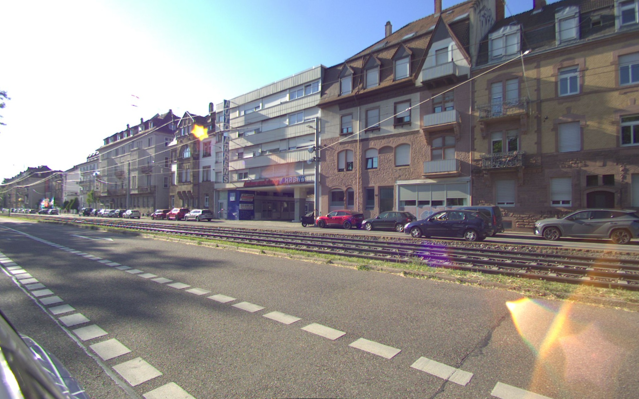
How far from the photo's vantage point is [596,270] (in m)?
8.65

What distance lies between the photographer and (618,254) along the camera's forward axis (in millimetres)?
10422

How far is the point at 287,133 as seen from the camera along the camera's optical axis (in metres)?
37.3

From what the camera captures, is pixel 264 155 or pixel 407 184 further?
pixel 264 155

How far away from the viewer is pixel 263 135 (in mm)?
39983

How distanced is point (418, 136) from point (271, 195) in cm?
2580

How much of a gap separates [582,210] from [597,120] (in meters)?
6.98

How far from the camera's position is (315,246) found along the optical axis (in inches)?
530

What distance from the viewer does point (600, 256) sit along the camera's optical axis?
10.1m

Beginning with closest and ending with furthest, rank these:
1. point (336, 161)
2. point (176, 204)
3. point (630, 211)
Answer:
1. point (630, 211)
2. point (336, 161)
3. point (176, 204)

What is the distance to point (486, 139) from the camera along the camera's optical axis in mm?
23585

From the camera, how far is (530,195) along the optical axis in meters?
21.9

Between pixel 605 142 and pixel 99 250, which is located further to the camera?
pixel 605 142

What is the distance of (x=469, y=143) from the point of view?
2451 cm

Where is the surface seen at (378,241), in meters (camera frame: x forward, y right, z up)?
(16.02, 3.10, -2.02)

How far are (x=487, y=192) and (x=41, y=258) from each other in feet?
80.7

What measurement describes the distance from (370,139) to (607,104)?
1615cm

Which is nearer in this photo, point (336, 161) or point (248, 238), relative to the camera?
point (248, 238)

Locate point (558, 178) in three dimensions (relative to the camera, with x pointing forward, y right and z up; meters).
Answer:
(21.07, 15.46, 1.26)

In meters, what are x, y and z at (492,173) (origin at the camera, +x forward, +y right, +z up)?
(23.33, 12.47, 1.73)

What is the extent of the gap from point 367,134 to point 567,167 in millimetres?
15040

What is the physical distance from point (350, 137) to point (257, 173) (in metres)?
14.2

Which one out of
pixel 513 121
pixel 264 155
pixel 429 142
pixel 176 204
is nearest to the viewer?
pixel 513 121
